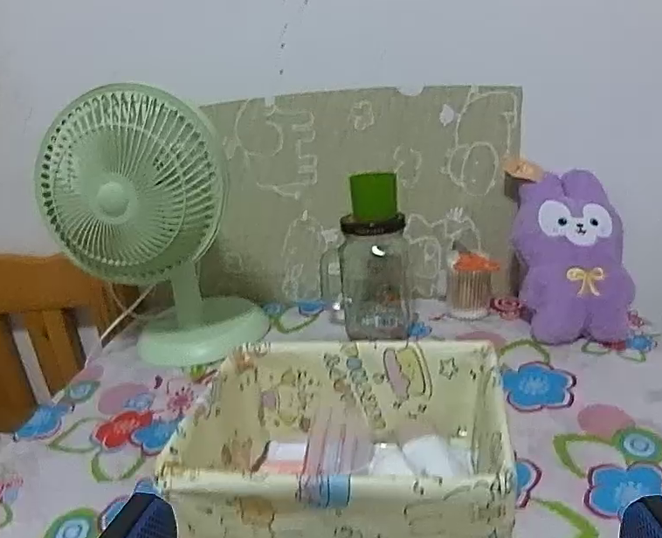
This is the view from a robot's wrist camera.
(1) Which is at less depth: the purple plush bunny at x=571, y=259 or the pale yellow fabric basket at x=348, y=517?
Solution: The pale yellow fabric basket
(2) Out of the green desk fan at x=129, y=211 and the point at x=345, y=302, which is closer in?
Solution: The green desk fan at x=129, y=211
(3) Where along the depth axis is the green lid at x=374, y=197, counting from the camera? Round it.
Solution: 56 centimeters
